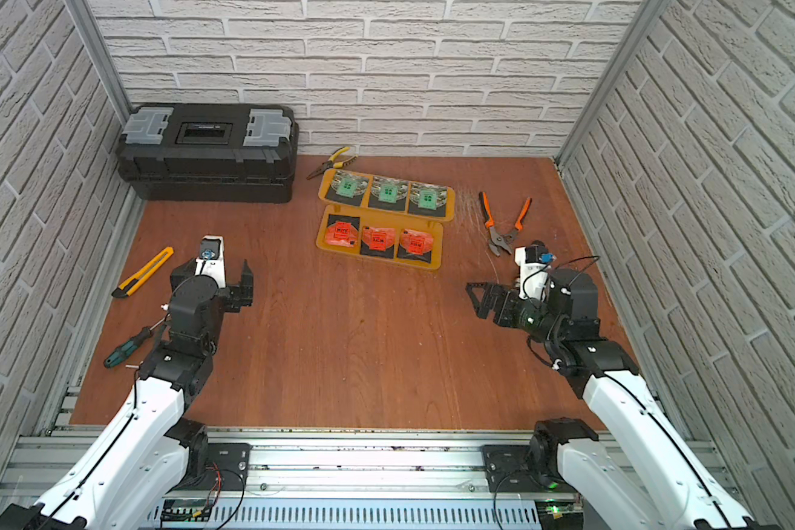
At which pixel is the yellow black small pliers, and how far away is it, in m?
(336, 160), 1.220 m
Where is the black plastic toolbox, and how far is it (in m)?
(221, 152), 1.009 m
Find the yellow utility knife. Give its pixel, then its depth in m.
(155, 265), 0.998 m
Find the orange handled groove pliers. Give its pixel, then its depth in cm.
(498, 242), 104.4 cm
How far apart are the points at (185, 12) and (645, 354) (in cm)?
123.8
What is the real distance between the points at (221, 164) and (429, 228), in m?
0.520
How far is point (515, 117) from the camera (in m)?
1.168
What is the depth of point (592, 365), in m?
0.574
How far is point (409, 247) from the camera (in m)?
1.031
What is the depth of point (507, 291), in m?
0.734
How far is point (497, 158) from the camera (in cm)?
124.6
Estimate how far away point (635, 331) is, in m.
0.972
